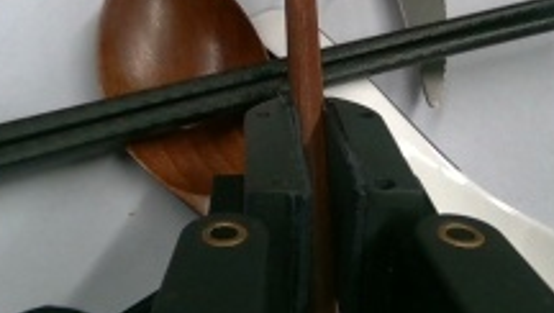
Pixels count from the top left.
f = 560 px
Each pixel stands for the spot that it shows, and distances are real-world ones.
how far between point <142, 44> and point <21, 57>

3.6 centimeters

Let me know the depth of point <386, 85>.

15.6 centimeters

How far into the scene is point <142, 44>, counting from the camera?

13.6 centimeters

